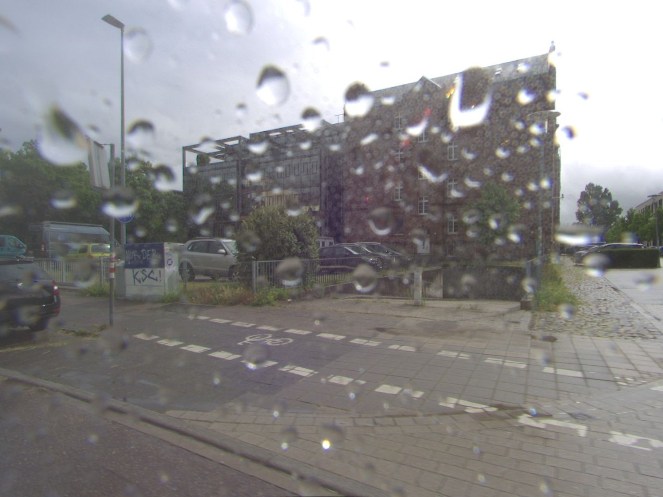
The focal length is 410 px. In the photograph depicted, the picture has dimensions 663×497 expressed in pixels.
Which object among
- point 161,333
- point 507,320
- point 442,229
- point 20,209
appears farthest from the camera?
point 20,209

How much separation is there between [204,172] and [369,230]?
95.9 ft

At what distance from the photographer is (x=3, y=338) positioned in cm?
688

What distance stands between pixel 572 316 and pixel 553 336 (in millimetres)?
2663

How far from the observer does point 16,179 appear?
4662 centimetres

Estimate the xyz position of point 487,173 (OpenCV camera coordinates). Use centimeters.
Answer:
(1594, -732, 4214)

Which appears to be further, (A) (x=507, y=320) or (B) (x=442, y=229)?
(B) (x=442, y=229)

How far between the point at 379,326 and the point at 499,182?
124 feet

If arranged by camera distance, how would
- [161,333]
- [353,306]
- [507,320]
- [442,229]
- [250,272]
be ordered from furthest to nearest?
1. [442,229]
2. [250,272]
3. [353,306]
4. [507,320]
5. [161,333]

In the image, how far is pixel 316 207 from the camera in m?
52.0

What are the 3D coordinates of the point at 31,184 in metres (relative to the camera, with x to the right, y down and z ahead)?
(-33.94, -7.02, 45.37)

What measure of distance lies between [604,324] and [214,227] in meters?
58.7

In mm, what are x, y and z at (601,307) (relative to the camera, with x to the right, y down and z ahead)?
(6955, 1475, 10621)

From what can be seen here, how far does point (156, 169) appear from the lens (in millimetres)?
64957

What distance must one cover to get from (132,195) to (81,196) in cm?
596

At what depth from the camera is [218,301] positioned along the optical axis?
10.5 metres

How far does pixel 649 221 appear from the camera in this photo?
78.7 metres

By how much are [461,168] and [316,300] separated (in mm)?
35923

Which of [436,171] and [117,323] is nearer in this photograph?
[117,323]

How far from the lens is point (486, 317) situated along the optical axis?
937 cm

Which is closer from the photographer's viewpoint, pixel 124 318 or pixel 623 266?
pixel 124 318

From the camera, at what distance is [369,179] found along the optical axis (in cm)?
4872

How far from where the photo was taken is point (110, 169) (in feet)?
25.8
